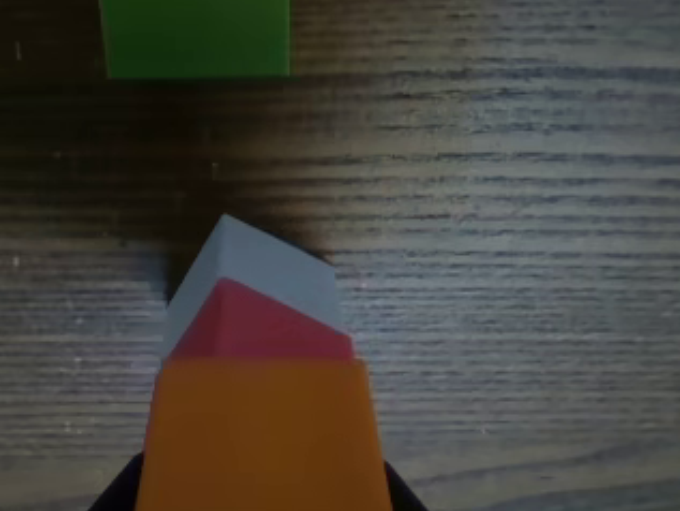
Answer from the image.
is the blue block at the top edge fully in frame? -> The block at the top edge is green, not blue, and it's cut off by the frame.
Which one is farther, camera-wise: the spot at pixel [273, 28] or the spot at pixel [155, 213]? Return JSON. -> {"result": "spot at pixel [155, 213]"}
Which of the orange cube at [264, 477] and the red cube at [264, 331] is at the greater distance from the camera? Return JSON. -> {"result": "red cube"}
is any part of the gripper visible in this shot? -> Yes, at the bottom edge.
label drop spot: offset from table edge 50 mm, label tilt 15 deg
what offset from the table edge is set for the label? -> 50 mm
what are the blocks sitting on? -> A wood-grain surface
